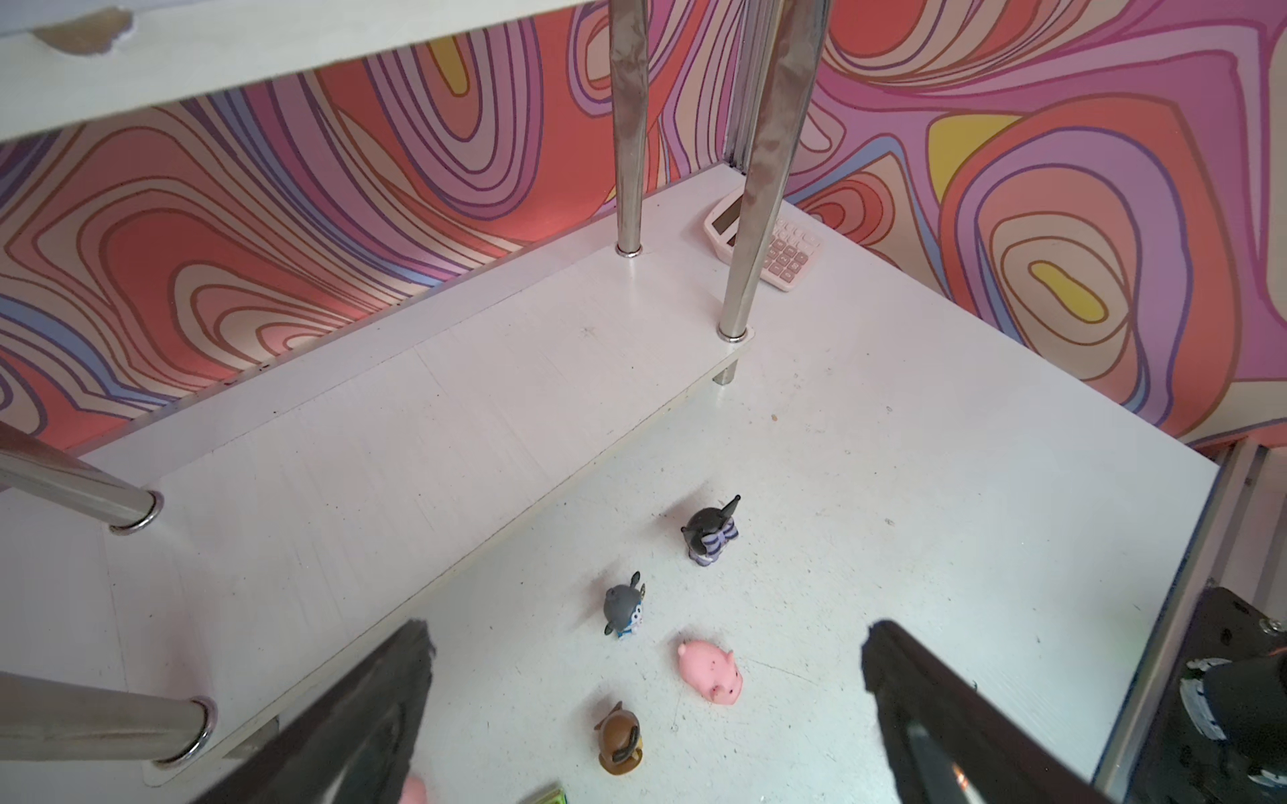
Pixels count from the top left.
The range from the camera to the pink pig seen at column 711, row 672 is 31.1 cm.
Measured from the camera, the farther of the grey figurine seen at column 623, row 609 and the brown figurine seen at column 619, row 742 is the grey figurine.
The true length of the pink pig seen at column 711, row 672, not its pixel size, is 4.7 cm.
